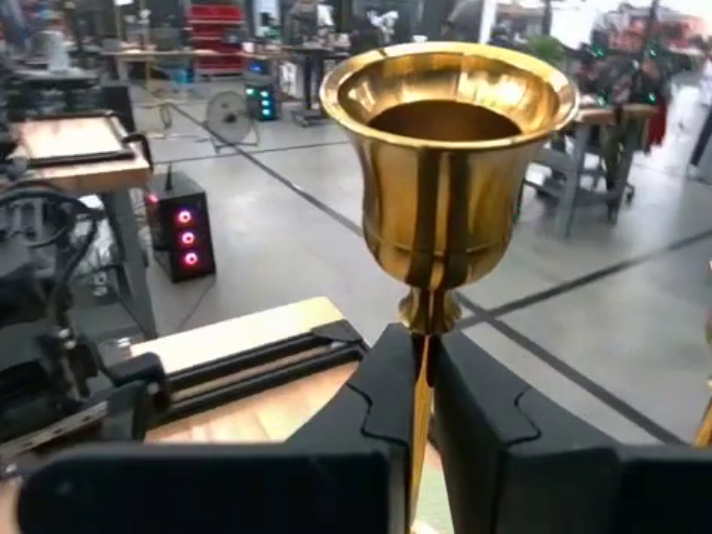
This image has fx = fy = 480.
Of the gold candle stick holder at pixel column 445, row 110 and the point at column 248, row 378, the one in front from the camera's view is the gold candle stick holder at pixel column 445, row 110.
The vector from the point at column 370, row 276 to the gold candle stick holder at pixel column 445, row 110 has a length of 2.67 metres.
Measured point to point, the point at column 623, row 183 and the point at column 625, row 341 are 1.75 metres apart.
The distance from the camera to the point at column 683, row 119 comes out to 4.42 metres.
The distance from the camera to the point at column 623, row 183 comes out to 3.45 metres.
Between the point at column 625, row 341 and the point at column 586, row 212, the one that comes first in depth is the point at column 625, row 341.
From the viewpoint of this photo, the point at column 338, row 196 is 4.02 metres away.
